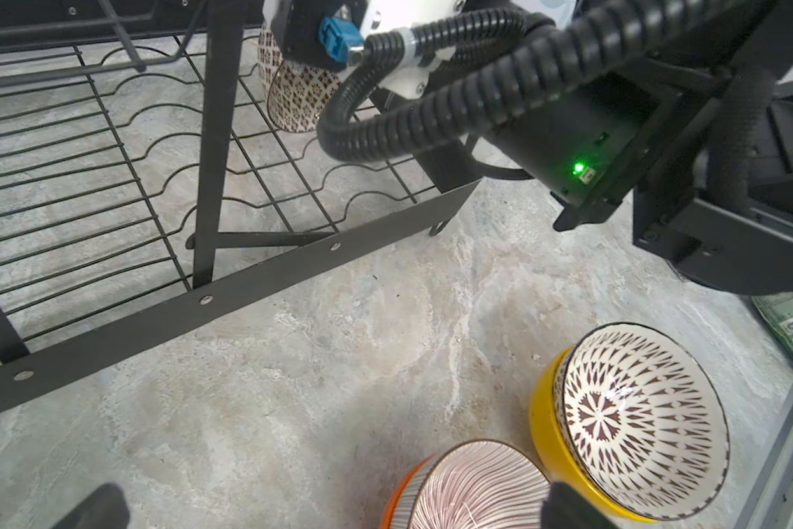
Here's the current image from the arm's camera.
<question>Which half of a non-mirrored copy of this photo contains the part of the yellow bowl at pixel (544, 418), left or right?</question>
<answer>right</answer>
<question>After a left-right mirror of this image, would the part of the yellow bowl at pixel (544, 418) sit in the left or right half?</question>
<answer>left</answer>
